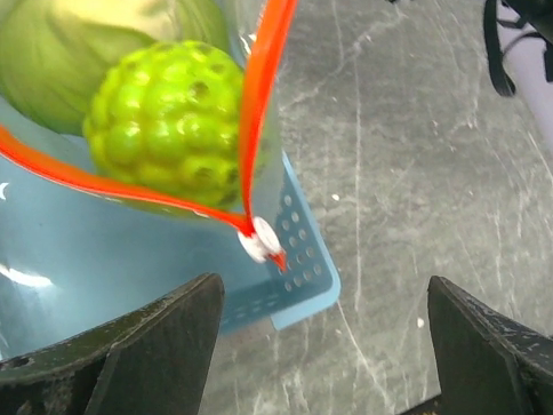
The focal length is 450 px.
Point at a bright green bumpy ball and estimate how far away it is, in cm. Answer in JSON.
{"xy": [161, 124], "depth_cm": 16.8}
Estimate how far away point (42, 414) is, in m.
0.066
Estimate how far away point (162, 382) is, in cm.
10.7
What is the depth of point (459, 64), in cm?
70.9
